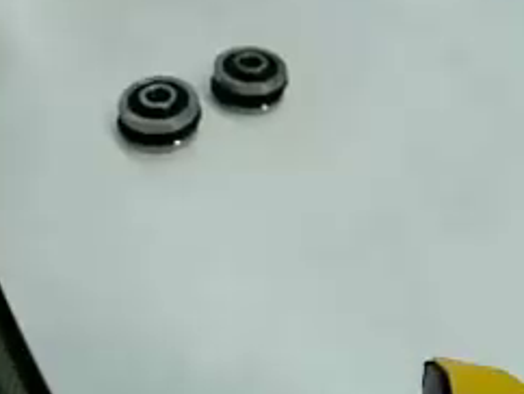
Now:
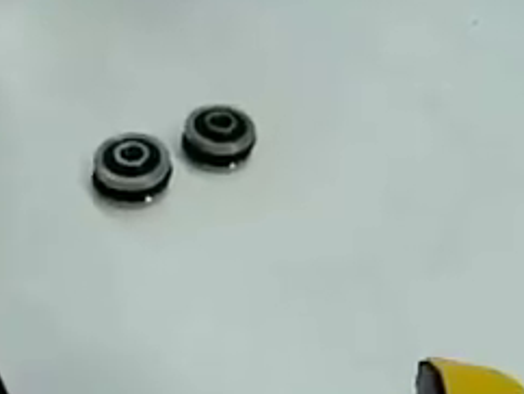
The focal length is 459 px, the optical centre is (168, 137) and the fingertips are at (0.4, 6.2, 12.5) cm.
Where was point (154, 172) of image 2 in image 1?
[182, 114]
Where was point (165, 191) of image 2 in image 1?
[194, 134]
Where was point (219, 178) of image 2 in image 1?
[250, 120]
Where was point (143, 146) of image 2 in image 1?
[170, 88]
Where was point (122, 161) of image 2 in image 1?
[148, 103]
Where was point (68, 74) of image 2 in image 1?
[89, 27]
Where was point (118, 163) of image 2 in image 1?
[143, 106]
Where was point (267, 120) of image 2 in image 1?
[296, 62]
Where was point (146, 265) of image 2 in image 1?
[171, 211]
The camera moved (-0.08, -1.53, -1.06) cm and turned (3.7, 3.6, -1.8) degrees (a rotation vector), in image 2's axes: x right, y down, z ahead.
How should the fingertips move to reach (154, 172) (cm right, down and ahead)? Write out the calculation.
Match in image 1: (182, 114)
Lens distortion: small
Without the rotation = (182, 114) rotated by (-3.7, -3.6, 1.8) degrees = (153, 144)
Parallax in y = 144 - 172 = -28 px
Pixels from centre = 144 - 137 = 7 px
Depth = (focal length * move down - pixels from centre * move ahead) / parallax = (459 * (-1.53) - 7 * (-1.06)) / (-28) = (-702.27 - (-7.42)) / (-28) = -694.85 / (-28) = 24.8 cm
Right of the camera = (x - centre x) * depth / focal length = (154 - 168) * 24.8 / 459 = -0.8 cm
Down from the camera = (y - centre y) * depth / focal length = (172 - 137) * 24.8 / 459 = 1.9 cm
From the fingertips = (right, down, depth) - fingertips = (-0.8, 1.9, 24.8) - (0.4, 6.2, 12.5) = (-1.2, -4.3, 12.3) cm
Would the fingertips close on that exact spot? no
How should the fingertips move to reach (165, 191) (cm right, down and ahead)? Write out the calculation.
Match in image 1: (194, 134)
Lens distortion: small
Without the rotation = (194, 134) rotated by (-3.7, -3.6, 1.8) degrees = (165, 164)
Parallax in y = 164 - 191 = -27 px
Pixels from centre = 164 - 137 = 27 px
Depth = (focal length * move down - pixels from centre * move ahead) / parallax = (459 * (-1.53) - 27 * (-1.06)) / (-27) = (-702.27 - (-28.62)) / (-27) = -673.65 / (-27) = 24.9 cm
Right of the camera = (x - centre x) * depth / focal length = (165 - 168) * 24.9 / 459 = -0.2 cm
Down from the camera = (y - centre y) * depth / focal length = (191 - 137) * 24.9 / 459 = 2.9 cm
From the fingertips = (right, down, depth) - fingertips = (-0.2, 2.9, 24.9) - (0.4, 6.2, 12.5) = (-0.6, -3.3, 12.4) cm
Would the fingertips close on that exact spot? no
